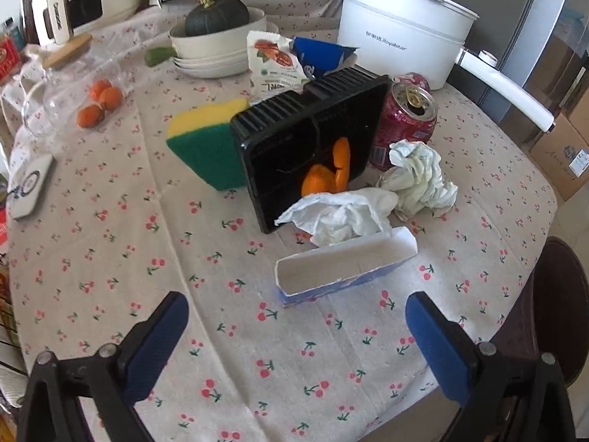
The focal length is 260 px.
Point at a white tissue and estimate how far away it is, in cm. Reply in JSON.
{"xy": [340, 216], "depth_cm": 14.0}
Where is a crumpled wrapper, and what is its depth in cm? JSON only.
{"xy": [419, 181], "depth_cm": 19.6}
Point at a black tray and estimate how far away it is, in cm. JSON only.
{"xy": [307, 141], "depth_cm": 16.8}
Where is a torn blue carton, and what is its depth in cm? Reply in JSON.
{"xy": [345, 269], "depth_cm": 14.8}
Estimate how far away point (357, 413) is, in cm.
14.2
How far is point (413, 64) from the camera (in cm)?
31.2
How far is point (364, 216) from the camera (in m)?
0.140
